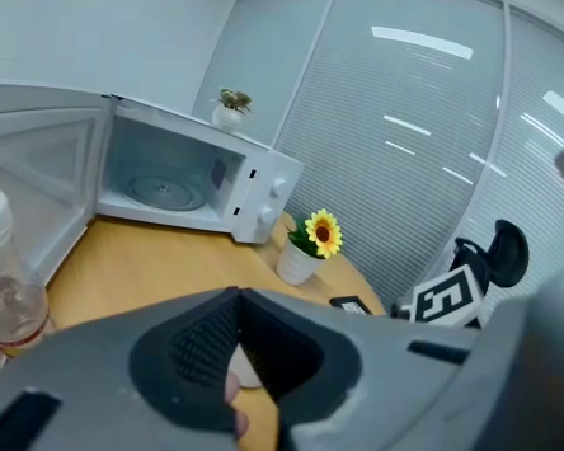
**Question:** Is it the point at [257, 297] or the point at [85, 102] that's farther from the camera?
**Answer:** The point at [85, 102]

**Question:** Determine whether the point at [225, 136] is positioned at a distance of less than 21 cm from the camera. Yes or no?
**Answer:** No

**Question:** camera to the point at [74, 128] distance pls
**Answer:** Roughly 12.9 cm

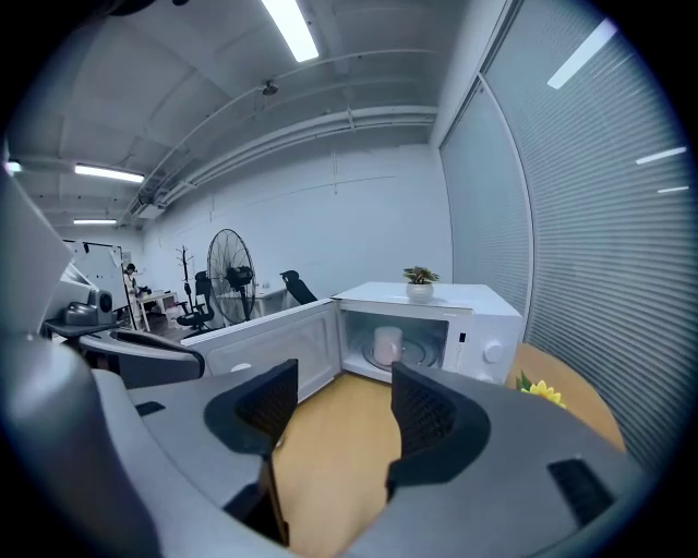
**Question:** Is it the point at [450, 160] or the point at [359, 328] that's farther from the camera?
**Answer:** The point at [450, 160]

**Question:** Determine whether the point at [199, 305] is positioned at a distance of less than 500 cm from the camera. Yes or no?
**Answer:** Yes

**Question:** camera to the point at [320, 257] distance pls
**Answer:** Roughly 221.3 cm

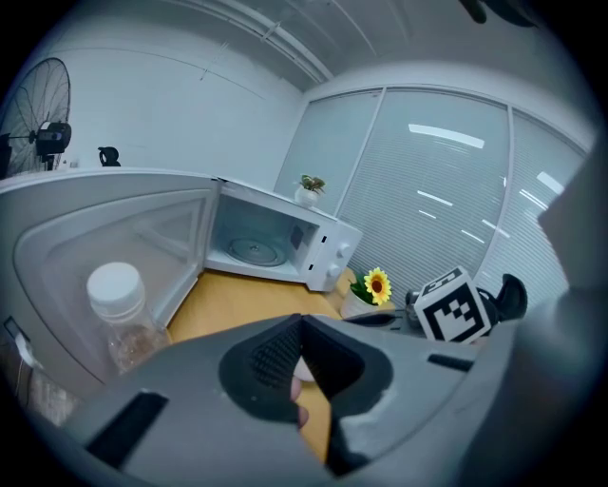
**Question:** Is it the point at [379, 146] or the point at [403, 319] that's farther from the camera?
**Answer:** The point at [379, 146]

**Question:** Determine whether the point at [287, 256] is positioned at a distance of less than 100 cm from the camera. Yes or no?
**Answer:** Yes

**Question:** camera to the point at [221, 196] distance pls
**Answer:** Roughly 31.1 cm

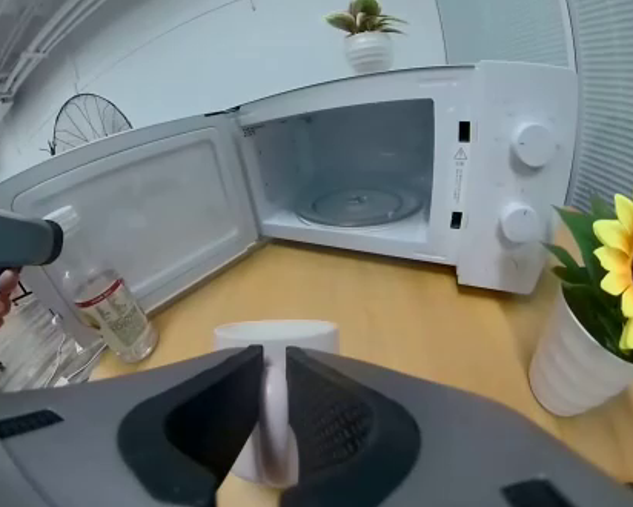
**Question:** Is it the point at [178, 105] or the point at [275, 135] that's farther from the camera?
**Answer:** The point at [178, 105]

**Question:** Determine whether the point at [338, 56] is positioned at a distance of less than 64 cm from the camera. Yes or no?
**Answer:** No

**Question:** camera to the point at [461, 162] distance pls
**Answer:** Roughly 23.0 cm

